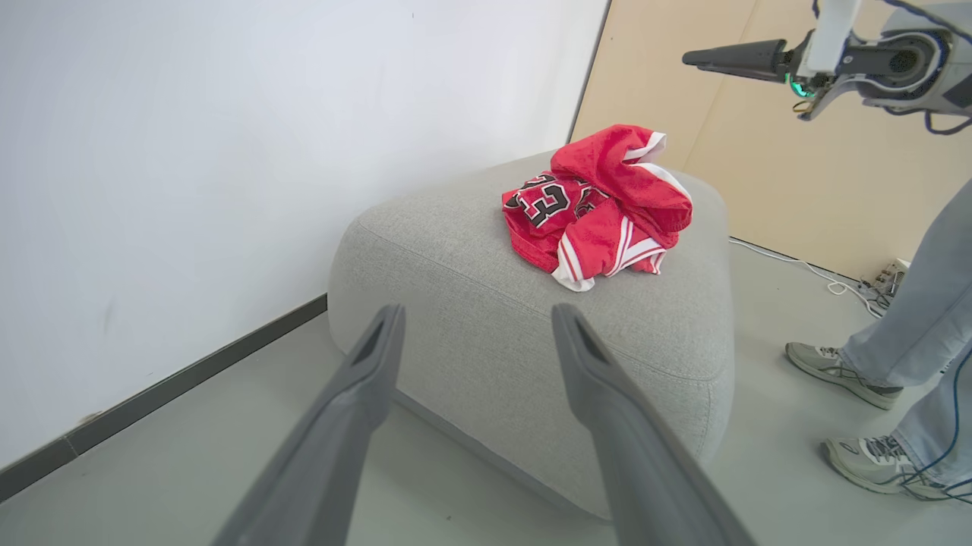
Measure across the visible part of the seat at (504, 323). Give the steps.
True size ~ 51.7 cm
Edges: (328, 295), (735, 360)
Apparent size = sqrt((735 - 328)**2 + (360 - 295)**2) = 412 px
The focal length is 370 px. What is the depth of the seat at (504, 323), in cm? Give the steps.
Depth = focal length * true size / apparent size = 370 * 51.7 / 412 = 46.4 cm
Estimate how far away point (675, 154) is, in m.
1.57
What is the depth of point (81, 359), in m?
0.44
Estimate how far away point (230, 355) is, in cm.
63.0
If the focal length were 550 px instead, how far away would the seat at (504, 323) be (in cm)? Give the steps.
Depth = focal length * true size / apparent size = 550 * 51.7 / 412 = 69.0 cm
